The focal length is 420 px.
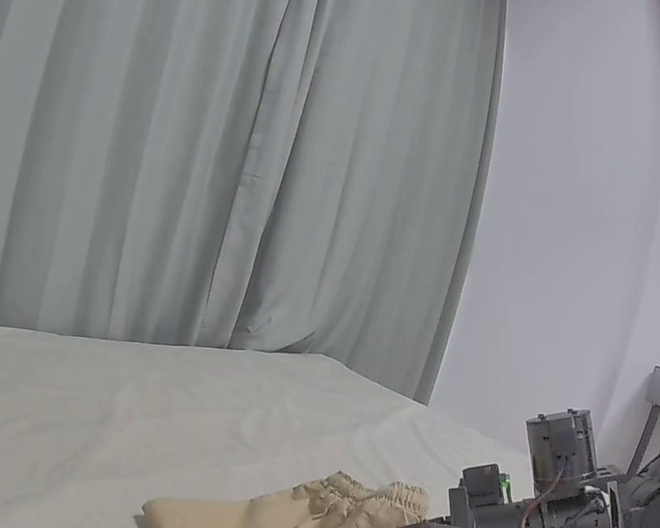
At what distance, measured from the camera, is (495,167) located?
2.24 m

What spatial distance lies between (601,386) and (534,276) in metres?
0.60

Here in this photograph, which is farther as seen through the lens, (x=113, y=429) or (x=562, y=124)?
(x=562, y=124)

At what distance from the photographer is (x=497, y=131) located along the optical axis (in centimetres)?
226.2

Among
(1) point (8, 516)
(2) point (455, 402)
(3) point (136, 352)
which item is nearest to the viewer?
(1) point (8, 516)

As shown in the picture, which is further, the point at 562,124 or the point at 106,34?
the point at 562,124

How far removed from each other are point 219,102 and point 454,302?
151.4cm

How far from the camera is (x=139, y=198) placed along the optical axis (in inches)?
42.30

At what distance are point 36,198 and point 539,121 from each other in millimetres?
2265

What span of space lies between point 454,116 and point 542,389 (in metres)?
1.32

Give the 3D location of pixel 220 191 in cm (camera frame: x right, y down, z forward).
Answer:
(-32.6, -22.8, 127.9)

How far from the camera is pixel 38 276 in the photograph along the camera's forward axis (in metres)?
0.91

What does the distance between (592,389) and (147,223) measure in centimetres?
202.9

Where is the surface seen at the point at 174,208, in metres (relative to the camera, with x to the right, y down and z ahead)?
(-0.442, -0.169, 1.177)

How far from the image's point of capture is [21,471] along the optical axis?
36.4 centimetres

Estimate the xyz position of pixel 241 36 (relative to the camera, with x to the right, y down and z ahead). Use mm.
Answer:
(-238, -703, 1227)

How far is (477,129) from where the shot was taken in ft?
7.08

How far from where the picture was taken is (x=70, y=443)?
467 millimetres

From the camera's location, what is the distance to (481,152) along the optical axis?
2.21 metres

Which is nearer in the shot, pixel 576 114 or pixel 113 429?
pixel 113 429

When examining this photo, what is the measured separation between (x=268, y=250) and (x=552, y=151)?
5.163 feet

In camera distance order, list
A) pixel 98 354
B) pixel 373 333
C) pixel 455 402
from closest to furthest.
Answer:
pixel 98 354, pixel 373 333, pixel 455 402

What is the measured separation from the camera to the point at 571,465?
0.33 meters
